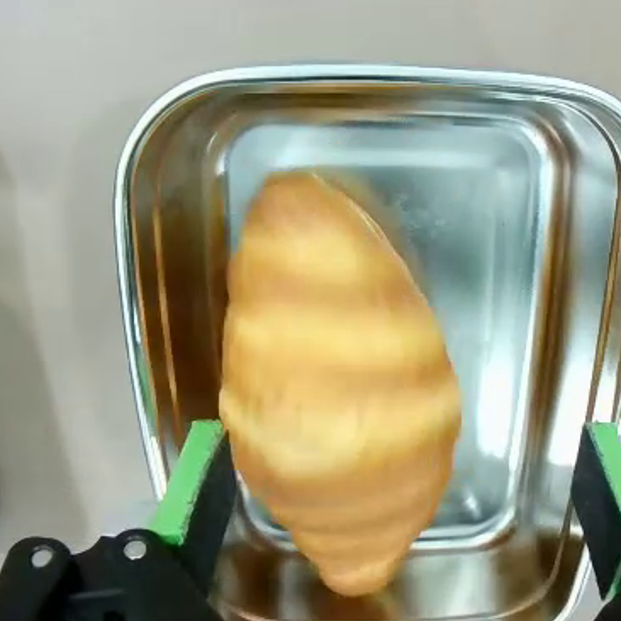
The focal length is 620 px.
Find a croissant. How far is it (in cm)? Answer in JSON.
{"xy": [341, 380], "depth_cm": 13.9}
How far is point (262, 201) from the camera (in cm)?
15.1
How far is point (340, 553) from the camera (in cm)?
15.7
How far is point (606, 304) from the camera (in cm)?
15.6
